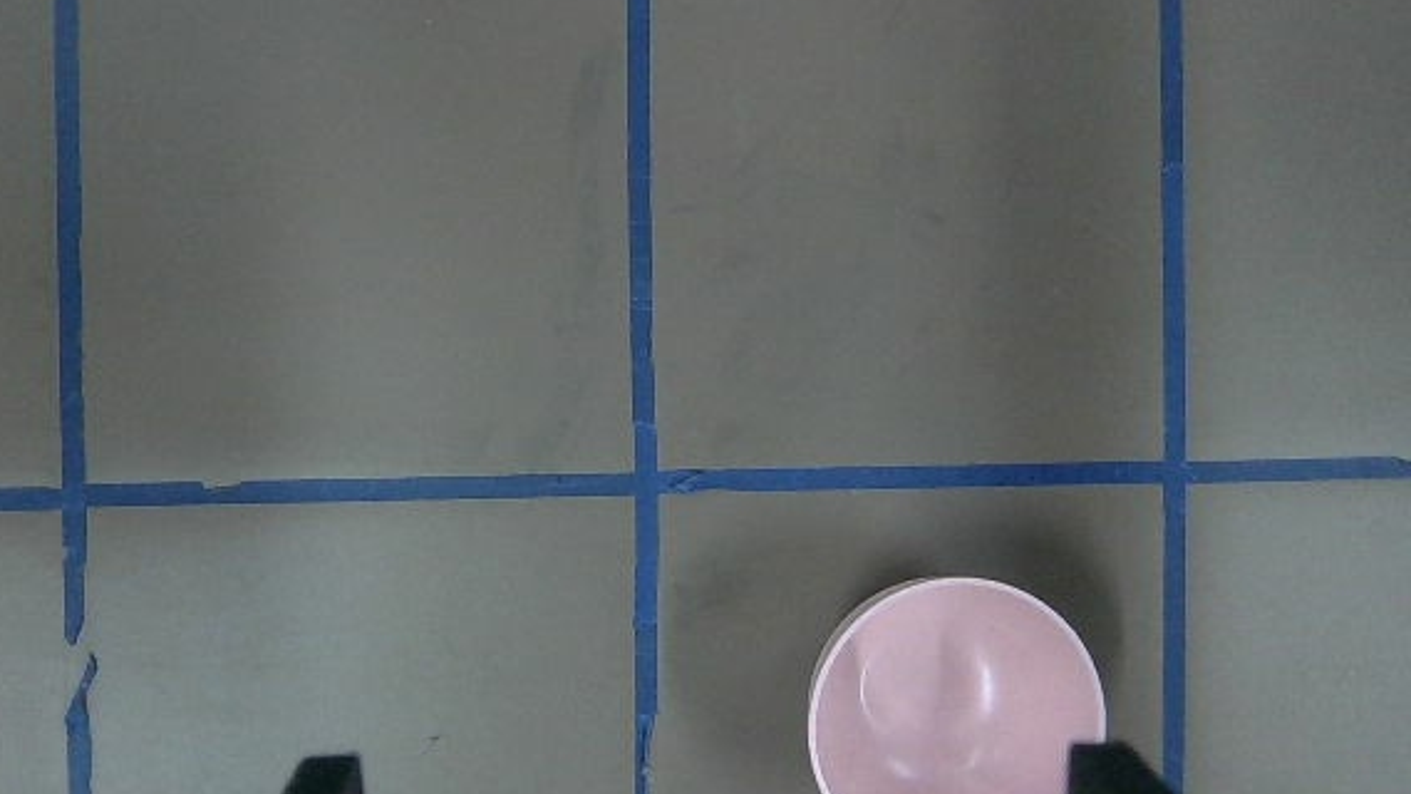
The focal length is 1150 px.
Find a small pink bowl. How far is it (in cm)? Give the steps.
Location: (955, 691)
Endpoints: (809, 727), (1104, 727)
Apparent span = 1104 − 809 = 295 px
Real span ≈ 11.7 cm
Depth = focal length × real span / apparent span = 1150 × 11.7 / 295 = 45.6 cm
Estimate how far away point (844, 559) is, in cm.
50.6
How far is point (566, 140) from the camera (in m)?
0.493
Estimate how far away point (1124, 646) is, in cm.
51.3
